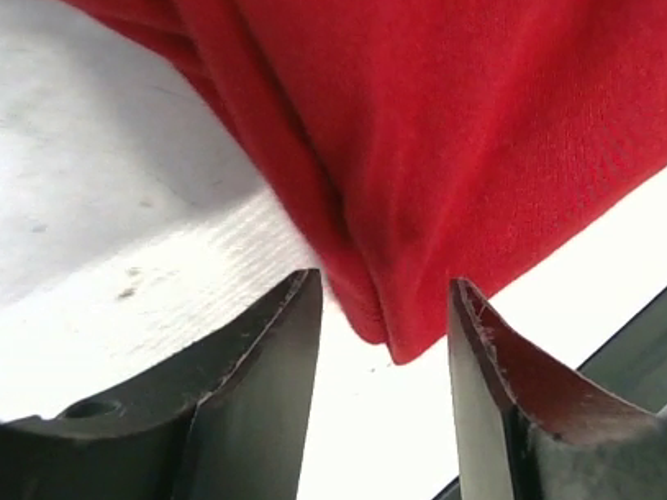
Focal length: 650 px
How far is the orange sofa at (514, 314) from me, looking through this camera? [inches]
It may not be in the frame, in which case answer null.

null

Relative to the TCP, is the red cloth at (505, 12) off to the right? It may not be in the frame, in which case answer null.

yes

